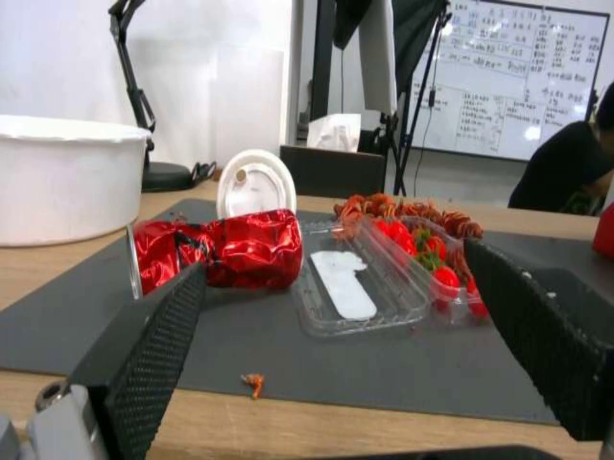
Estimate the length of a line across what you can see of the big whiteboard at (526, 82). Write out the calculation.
Actual size ≈ 125.5 cm
Opposite edges: (430, 71), (591, 90)
Apparent size = √((591 - 430)² + (90 - 71)²) = 162 px
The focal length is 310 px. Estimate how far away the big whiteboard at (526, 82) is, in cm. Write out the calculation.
Distance = focal length × actual size / apparent size = 310 × 125.5 / 162 = 240.2 cm
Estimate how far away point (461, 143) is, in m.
2.48
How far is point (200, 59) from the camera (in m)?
0.73
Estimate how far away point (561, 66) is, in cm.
234.8
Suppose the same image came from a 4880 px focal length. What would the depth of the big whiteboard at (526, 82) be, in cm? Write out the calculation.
Distance = focal length × actual size / apparent size = 4880 × 125.5 / 162 = 3780.5 cm
